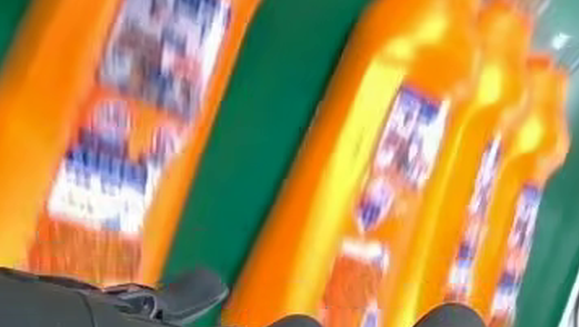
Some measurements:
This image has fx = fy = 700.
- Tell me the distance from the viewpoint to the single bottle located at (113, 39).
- Looks like 24.2 centimeters.
